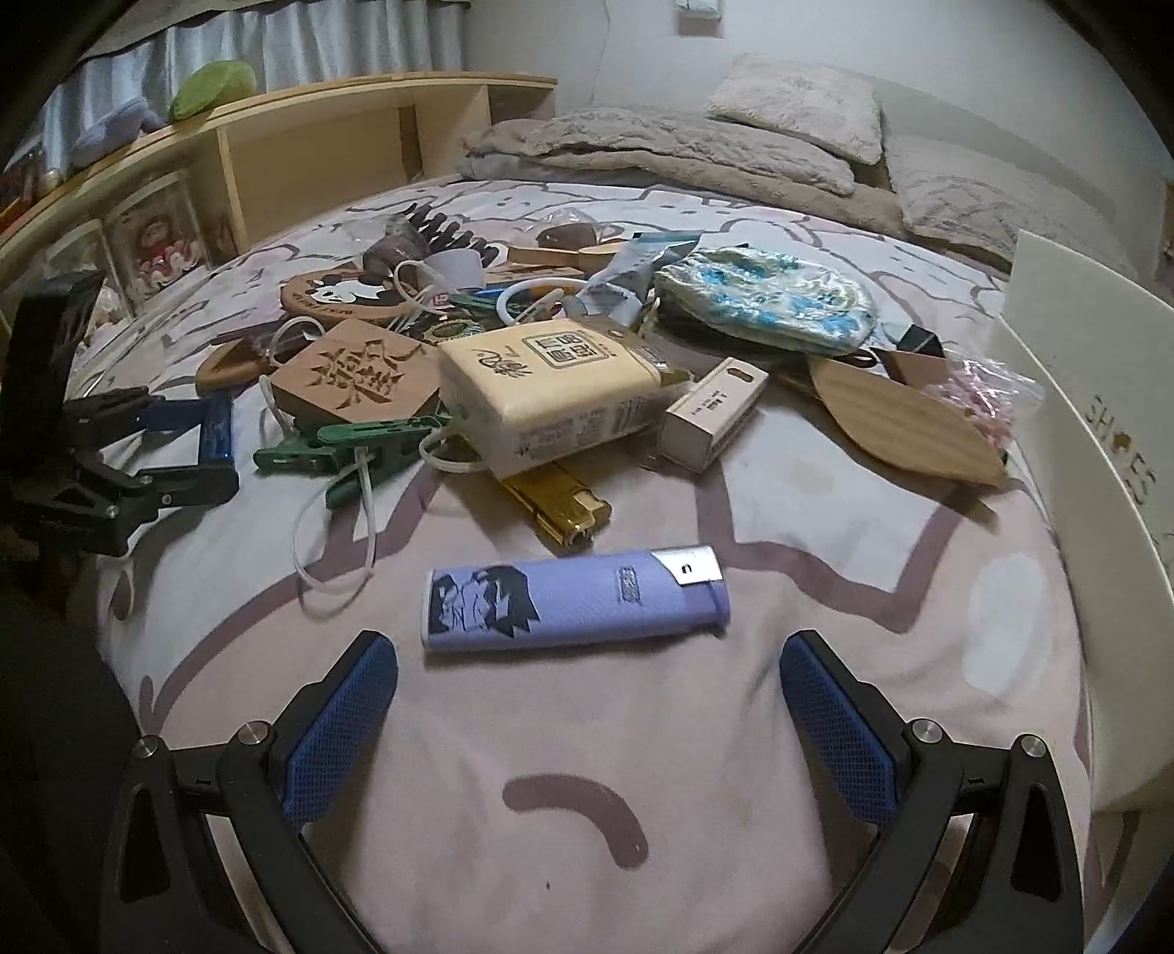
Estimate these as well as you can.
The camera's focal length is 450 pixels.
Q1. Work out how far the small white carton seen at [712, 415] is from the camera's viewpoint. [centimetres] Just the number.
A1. 14.9

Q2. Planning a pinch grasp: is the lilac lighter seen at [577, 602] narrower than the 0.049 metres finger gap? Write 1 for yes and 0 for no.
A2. 1

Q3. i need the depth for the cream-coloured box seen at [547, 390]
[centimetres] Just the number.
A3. 13.0

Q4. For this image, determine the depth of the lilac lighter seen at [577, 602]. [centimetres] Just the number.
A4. 10.9

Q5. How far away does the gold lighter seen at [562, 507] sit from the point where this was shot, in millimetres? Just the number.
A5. 136

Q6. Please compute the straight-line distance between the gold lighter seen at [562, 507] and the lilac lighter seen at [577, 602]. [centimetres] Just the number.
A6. 3.6

